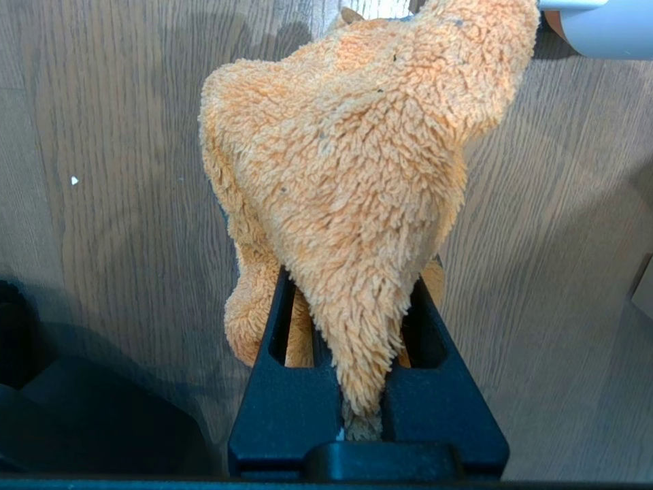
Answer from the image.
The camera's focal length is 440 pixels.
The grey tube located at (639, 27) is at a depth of 23.7 cm.
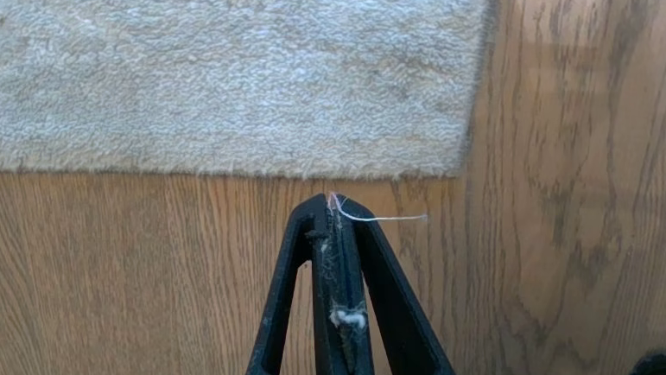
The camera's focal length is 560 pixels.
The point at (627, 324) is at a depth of 50.7 cm.
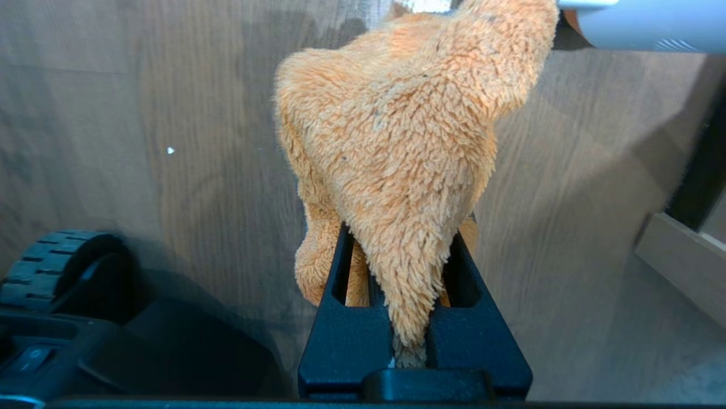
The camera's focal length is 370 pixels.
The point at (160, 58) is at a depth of 38.2 cm.
